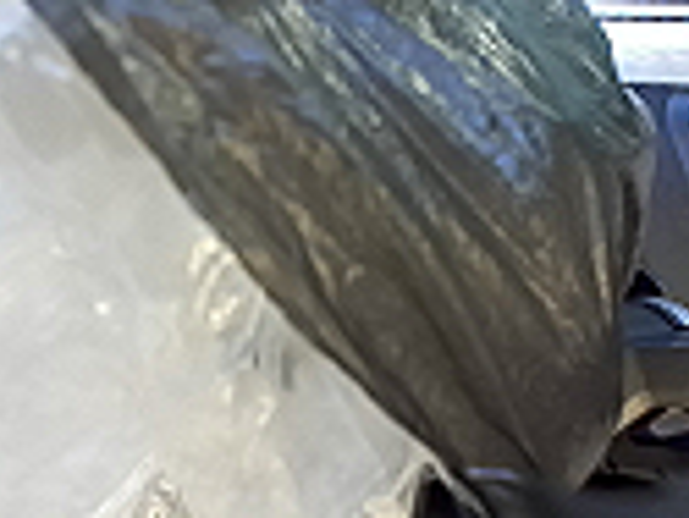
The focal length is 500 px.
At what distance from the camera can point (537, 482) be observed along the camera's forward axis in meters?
0.12

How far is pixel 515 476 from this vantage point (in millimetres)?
122

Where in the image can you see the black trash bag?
(394, 206)

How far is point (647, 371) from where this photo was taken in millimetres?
249

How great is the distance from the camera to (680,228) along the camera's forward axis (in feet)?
1.65

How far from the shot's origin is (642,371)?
0.25 m

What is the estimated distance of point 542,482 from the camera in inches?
4.96
